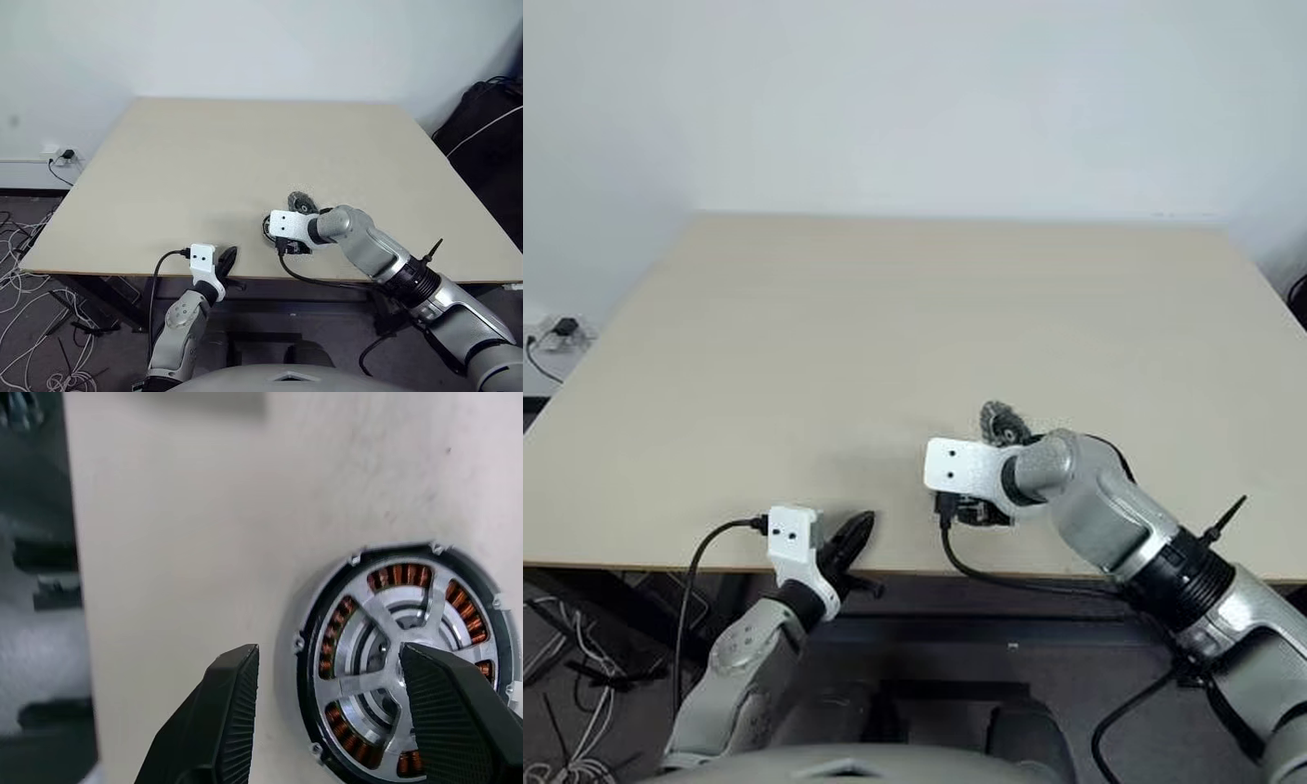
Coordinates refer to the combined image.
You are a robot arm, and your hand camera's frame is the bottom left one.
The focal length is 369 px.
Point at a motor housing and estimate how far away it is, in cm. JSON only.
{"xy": [310, 670], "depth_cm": 13.1}
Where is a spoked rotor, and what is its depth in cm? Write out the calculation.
Pixel: (366, 690)
Edge pixels: (312, 754), (481, 566)
Span in the image = √((481 - 312)² + (754 - 566)²) = 253 px
Real span ≈ 9.6 cm
Distance from the camera = focal length × real span / span in the image = 369 × 9.6 / 253 = 14.0 cm
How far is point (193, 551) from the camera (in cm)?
13.5
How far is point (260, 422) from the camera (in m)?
0.14
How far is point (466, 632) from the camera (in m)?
0.14
